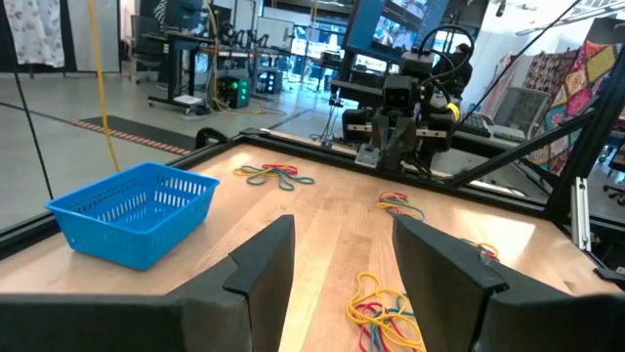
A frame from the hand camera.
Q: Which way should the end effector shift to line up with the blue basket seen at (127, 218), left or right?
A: left
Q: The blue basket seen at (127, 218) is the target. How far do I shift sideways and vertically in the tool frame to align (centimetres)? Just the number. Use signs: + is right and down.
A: -24.7, 12.6
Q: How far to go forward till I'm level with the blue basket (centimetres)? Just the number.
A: 25.7
